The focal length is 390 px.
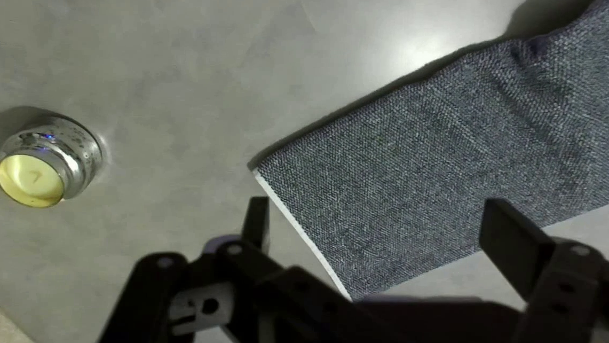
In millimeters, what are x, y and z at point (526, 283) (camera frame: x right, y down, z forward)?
(74, 38, 131)

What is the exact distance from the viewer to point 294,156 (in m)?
0.40

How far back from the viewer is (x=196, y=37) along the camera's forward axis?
0.35 m

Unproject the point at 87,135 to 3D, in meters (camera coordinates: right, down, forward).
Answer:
(-0.212, -0.035, 0.384)

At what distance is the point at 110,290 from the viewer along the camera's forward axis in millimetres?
504

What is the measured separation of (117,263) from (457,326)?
47.9cm

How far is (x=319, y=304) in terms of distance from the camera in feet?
0.28

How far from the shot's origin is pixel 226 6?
0.34 meters

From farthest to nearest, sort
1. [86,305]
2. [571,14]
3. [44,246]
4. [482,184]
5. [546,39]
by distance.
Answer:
1. [86,305]
2. [44,246]
3. [482,184]
4. [571,14]
5. [546,39]

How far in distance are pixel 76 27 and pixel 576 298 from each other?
394 millimetres

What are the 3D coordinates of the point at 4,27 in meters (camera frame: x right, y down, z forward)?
(-0.259, -0.125, 0.339)

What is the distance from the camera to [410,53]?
36.3cm

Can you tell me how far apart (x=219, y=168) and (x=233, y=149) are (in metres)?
0.03

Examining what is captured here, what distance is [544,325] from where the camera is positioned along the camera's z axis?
7.8cm

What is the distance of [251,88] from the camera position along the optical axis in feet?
1.23

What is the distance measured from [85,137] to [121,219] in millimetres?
111

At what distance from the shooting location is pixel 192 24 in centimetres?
34.2

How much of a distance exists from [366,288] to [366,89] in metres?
0.26

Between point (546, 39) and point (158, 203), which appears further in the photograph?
point (158, 203)

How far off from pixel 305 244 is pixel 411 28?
274 millimetres

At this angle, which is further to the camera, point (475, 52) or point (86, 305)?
point (86, 305)

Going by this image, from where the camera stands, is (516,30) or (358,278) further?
(358,278)

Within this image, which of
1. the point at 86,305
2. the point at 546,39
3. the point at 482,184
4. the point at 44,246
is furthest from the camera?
the point at 86,305
